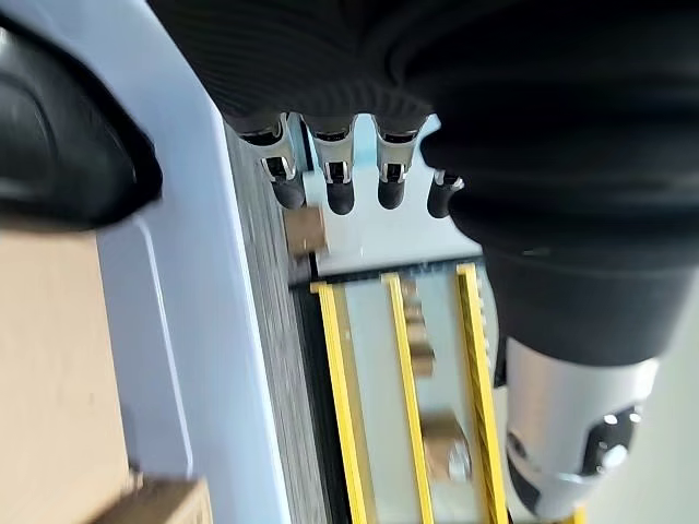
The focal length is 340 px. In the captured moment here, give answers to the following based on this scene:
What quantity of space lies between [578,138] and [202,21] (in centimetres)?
7.0

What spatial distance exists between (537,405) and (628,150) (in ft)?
0.17

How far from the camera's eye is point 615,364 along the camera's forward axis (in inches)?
2.45

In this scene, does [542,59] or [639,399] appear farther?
[639,399]

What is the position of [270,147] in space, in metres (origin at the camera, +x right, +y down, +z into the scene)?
(-0.033, -0.051, 0.131)

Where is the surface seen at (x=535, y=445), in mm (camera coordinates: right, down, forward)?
(40, 36, 76)

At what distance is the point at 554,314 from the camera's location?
0.06 m

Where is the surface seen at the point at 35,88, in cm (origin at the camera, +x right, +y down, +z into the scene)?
(-19.9, -11.9, 20.9)

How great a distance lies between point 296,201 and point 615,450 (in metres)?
0.16

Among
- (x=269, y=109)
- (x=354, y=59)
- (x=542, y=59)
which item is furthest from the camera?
(x=269, y=109)

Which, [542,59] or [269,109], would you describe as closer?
[542,59]

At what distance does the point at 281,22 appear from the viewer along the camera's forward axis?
0.200 feet

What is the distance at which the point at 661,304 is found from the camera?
0.06m

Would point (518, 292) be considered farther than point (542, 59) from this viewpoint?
Yes

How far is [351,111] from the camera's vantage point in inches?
3.51

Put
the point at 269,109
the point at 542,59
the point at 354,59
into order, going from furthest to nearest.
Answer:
the point at 269,109
the point at 354,59
the point at 542,59

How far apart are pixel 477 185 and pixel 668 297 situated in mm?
36

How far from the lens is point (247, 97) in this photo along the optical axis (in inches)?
3.44

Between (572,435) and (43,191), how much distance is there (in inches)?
11.18

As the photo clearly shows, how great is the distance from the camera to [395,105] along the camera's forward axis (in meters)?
0.08

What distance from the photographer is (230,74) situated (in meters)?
0.08

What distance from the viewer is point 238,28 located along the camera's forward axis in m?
0.07
